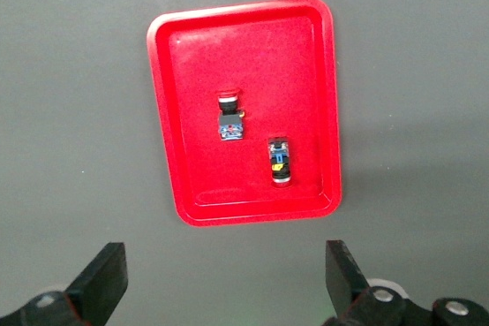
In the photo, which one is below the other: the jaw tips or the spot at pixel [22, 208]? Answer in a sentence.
In the photo, the jaw tips are below the spot at pixel [22, 208].
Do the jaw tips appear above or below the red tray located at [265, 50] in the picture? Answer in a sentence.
The jaw tips appear below the red tray located at [265, 50] in the picture.
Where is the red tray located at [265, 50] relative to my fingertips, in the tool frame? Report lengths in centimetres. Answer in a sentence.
The TCP reaches the red tray located at [265, 50] after a tool-frame translation of 3.4 cm right, 15.6 cm up and 36.1 cm forward.
